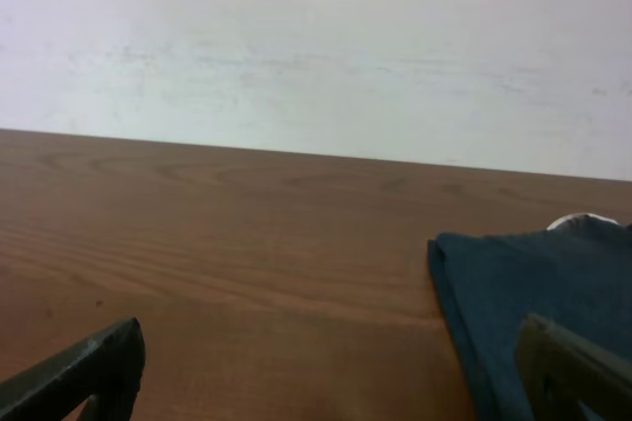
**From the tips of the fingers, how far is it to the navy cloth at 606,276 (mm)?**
Distance is 314mm.

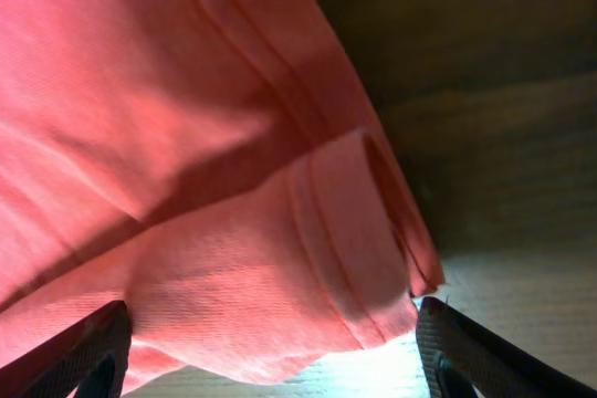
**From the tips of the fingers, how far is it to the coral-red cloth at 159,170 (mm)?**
Distance is 57mm.

